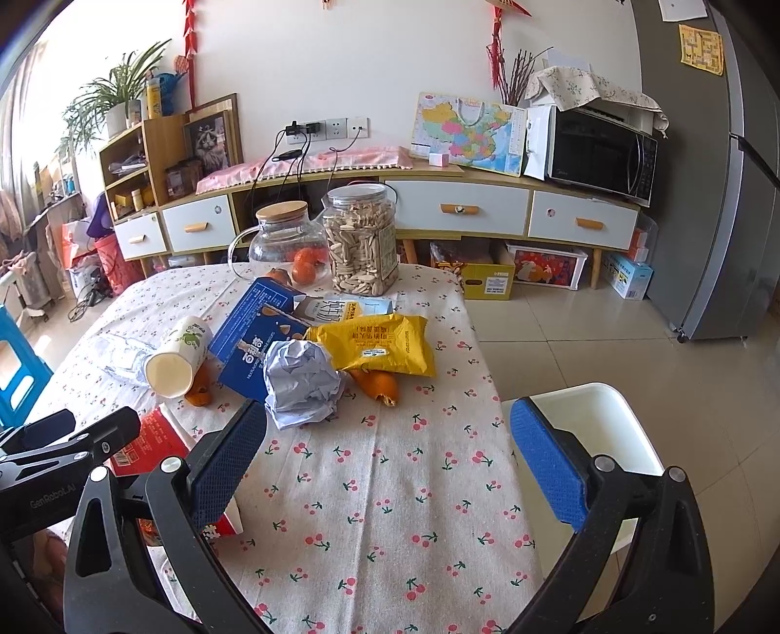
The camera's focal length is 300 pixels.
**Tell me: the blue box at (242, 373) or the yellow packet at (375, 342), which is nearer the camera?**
blue box

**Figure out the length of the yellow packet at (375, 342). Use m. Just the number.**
0.126

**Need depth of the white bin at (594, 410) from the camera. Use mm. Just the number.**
343

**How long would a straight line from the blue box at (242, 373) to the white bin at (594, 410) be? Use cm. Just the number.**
44.7

